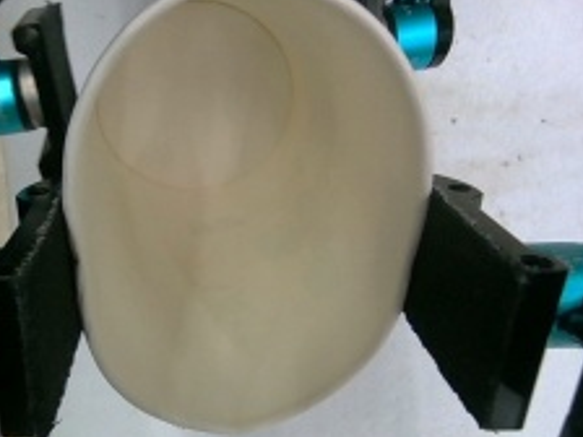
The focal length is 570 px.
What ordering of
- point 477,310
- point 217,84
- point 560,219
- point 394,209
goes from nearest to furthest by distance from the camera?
point 477,310, point 394,209, point 217,84, point 560,219

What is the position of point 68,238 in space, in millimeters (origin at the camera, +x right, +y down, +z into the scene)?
(-37, 3, 90)

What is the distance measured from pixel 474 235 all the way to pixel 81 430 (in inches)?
6.37

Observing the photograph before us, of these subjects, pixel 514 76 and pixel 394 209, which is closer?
pixel 394 209

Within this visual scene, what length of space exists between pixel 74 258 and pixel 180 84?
0.063 meters

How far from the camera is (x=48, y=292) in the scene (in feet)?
0.261

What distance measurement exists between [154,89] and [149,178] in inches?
1.00

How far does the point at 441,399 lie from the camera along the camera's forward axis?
22.1cm

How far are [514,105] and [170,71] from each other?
167 millimetres

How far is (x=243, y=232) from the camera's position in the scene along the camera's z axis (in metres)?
0.148

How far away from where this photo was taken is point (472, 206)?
10.3cm

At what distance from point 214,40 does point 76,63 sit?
0.113m

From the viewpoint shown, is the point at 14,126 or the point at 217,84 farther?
the point at 217,84

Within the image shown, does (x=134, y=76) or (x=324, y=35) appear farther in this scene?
(x=134, y=76)

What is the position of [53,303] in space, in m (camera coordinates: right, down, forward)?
(-0.037, 0.013, 0.082)

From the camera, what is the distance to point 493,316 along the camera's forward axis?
0.088 meters

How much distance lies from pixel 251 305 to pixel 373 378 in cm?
10.3

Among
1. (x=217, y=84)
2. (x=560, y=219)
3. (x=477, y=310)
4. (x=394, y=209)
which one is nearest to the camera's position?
(x=477, y=310)

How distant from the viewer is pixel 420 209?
110 mm

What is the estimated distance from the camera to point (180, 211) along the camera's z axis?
0.492ft

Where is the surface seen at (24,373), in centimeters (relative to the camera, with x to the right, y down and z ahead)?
(-3.7, 2.1, 7.2)

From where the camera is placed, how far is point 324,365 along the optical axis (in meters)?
0.117

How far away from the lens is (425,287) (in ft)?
0.357
